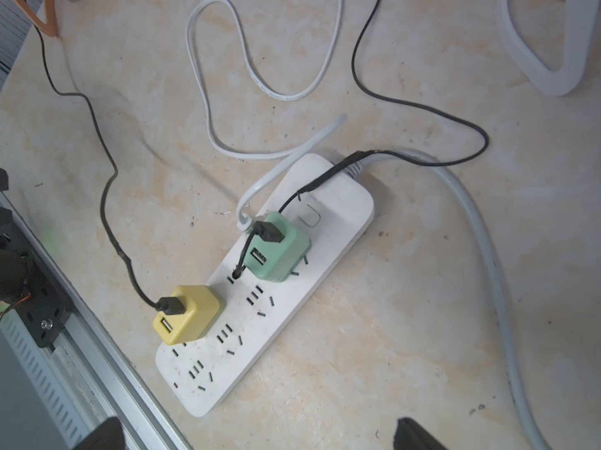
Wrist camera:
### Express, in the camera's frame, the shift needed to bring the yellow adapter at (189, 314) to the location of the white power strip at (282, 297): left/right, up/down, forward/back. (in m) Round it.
0.07 to the right, 0.01 up and 0.02 forward

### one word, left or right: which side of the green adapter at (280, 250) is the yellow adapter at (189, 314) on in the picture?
left

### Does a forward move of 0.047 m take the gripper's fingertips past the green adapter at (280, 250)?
no

